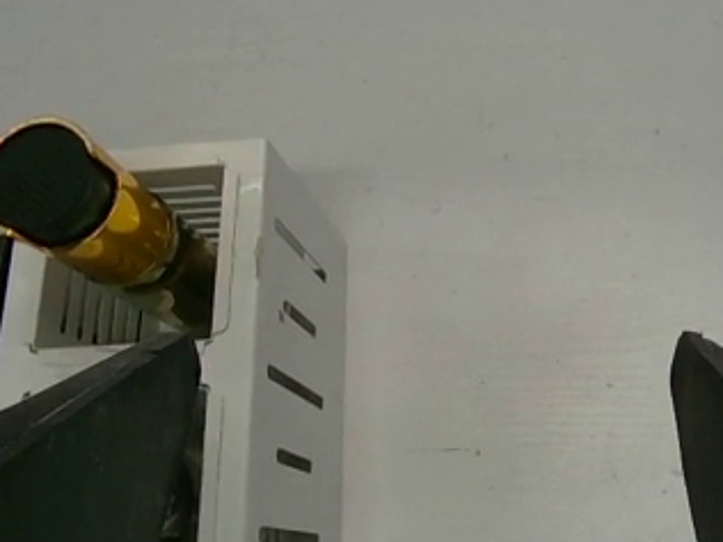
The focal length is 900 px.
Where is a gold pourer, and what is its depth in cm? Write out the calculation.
Position in the image: (53, 190)
Edges: (80, 273), (134, 175)
Apparent size = sqrt((134 - 80)**2 + (273 - 175)**2) = 112 px
Physical size ~ 4.0 cm
Depth = focal length * physical size / apparent size = 900 * 4.0 / 112 = 32.1 cm
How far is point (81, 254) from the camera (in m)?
0.31
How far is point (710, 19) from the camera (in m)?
0.50
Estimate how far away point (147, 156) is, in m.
0.37
